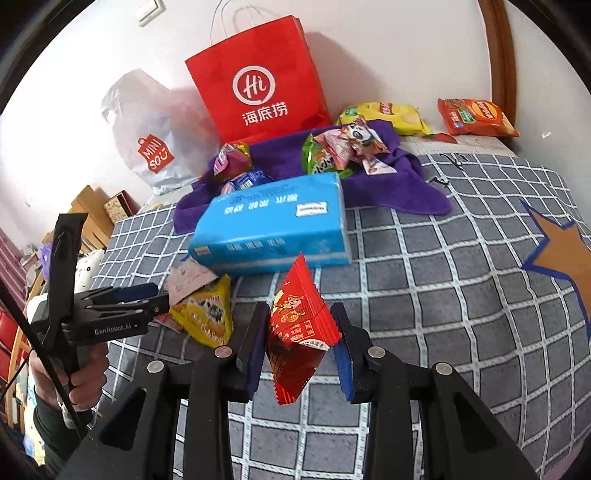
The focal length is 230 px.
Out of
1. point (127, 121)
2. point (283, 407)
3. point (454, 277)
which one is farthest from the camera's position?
point (127, 121)

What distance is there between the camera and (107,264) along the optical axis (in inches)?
14.07

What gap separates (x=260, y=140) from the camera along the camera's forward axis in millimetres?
427

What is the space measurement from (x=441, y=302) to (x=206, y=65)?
1.681 ft

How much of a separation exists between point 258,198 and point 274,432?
20.7 cm

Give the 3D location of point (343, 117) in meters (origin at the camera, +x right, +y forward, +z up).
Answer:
(0.085, 0.385, 0.261)

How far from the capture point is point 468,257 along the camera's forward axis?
0.560 feet

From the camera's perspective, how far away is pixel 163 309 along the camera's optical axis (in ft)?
0.599

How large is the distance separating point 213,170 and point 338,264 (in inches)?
12.80

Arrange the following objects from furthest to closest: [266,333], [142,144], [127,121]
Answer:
[142,144]
[127,121]
[266,333]

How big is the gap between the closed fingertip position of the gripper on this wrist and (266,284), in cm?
9.8

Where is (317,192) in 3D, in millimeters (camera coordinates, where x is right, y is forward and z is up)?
(15, 200, 53)

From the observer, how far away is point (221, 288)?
0.678 feet

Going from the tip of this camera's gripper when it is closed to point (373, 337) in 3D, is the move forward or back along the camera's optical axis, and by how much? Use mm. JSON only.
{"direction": "forward", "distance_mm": 30}

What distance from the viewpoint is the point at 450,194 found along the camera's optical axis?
225 millimetres

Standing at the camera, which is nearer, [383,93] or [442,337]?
[442,337]

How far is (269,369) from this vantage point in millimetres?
157

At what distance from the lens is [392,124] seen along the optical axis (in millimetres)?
323

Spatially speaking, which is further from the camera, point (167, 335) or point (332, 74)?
point (332, 74)

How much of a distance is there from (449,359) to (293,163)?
14.14 inches

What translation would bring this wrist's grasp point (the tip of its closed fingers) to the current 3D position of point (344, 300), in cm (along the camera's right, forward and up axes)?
(3.7, 5.9, -0.5)

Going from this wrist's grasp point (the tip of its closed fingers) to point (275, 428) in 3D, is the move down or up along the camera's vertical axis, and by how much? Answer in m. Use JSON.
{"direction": "down", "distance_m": 0.092}

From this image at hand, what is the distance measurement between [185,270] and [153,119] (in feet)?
1.215

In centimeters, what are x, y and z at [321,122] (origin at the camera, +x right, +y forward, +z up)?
(4.0, 38.3, 24.6)

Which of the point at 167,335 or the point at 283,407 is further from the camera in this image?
the point at 167,335

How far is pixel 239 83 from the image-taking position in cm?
33.3

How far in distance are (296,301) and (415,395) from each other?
67 millimetres
